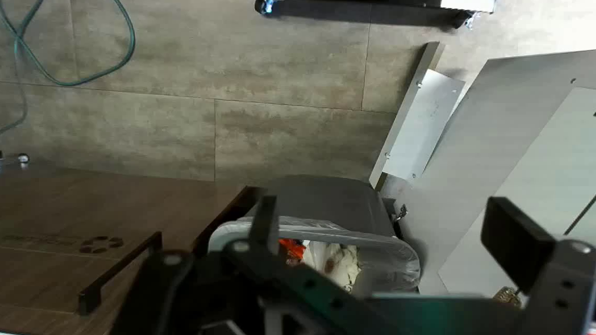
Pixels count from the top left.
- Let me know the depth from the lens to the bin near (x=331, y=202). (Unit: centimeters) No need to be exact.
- 96 cm
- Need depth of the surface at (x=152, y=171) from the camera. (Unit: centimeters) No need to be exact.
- 129 cm
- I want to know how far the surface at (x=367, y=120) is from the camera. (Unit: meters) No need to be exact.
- 1.13 m
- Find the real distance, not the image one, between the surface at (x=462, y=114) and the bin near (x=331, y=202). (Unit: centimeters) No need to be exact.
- 39 cm
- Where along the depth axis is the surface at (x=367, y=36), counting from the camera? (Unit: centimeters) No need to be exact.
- 107 cm
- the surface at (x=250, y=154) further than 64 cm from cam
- yes
